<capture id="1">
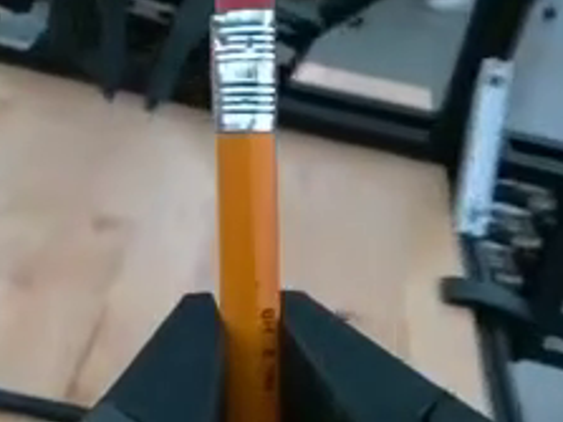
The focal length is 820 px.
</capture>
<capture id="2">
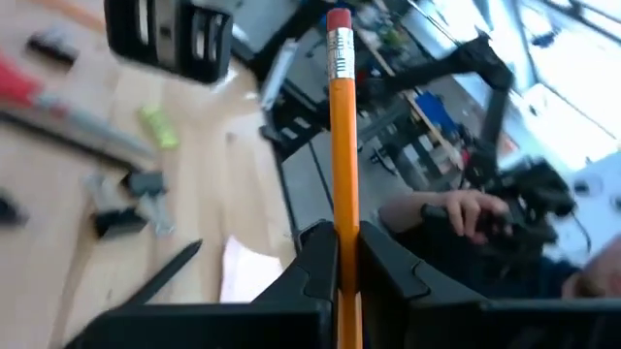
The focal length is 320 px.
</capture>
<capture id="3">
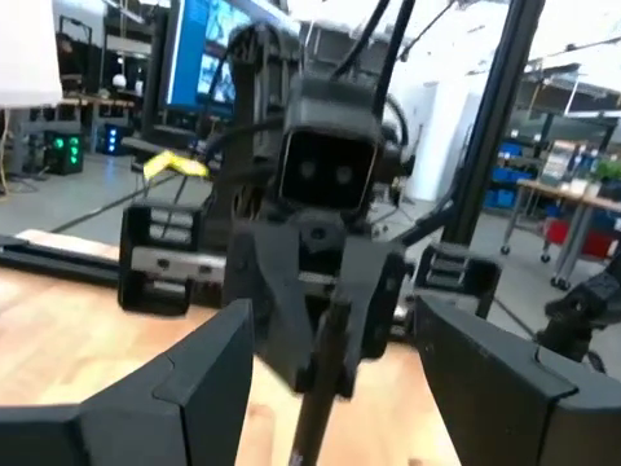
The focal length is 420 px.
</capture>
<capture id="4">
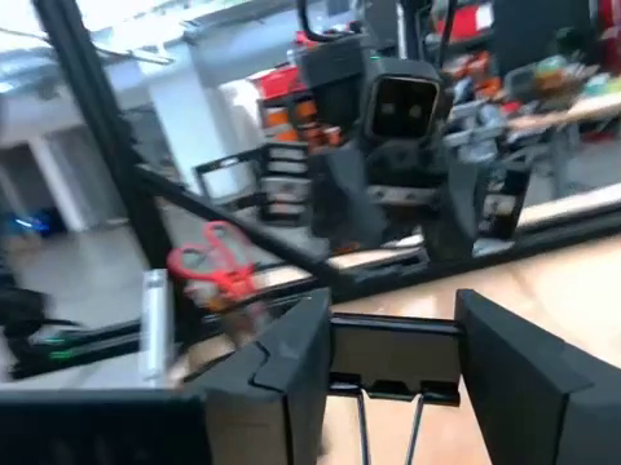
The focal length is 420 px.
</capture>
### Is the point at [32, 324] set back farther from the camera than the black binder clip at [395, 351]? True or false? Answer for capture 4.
true

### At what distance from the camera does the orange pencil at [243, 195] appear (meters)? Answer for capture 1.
around 0.095 m

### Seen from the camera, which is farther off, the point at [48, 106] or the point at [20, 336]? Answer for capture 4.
the point at [48, 106]

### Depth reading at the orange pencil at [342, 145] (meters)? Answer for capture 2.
around 0.092 m

